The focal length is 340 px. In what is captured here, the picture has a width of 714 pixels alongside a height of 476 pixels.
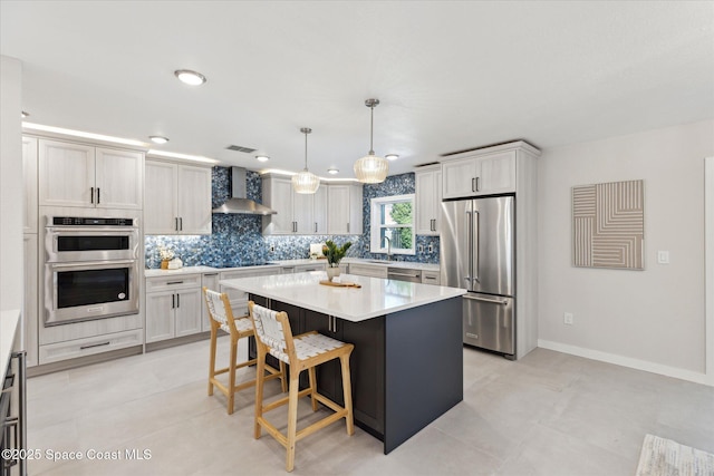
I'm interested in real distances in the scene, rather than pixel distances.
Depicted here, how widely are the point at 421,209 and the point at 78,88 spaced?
13.7ft

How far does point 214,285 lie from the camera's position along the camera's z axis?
15.2 feet

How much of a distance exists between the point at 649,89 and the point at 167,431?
4.28 meters

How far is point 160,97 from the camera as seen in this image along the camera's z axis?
2643mm

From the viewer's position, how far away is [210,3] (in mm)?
1586

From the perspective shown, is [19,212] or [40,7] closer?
[40,7]

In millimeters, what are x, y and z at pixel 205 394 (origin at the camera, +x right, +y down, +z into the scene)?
(-1328, 1372, 2980)

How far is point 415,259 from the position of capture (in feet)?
19.2

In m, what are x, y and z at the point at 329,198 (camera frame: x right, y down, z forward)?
(-0.51, -0.73, 6.38)

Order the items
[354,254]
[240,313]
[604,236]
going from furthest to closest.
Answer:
1. [354,254]
2. [240,313]
3. [604,236]

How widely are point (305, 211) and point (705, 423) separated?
17.4 ft

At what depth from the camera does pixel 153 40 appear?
188 cm

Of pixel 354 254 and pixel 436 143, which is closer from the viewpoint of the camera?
pixel 436 143

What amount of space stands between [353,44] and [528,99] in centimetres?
159

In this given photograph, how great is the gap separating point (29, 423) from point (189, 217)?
2741mm

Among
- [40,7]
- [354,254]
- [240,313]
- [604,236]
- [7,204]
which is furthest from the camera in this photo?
[354,254]

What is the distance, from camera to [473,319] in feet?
13.5

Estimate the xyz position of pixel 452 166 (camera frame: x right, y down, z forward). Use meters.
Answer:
(1.23, -0.92, 4.38)

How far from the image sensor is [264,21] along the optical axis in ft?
5.65

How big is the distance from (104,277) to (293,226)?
2.82m

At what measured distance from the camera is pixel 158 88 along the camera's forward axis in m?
2.48

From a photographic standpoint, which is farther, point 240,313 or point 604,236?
point 240,313

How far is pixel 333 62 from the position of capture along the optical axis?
2115mm
